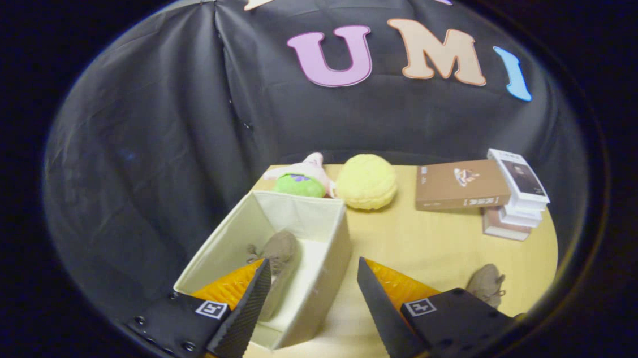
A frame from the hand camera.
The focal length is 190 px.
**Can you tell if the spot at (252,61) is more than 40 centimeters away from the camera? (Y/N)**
Y.

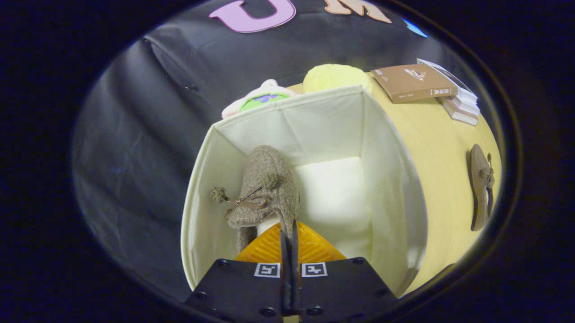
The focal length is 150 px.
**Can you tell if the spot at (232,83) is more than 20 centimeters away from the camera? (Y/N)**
Y.

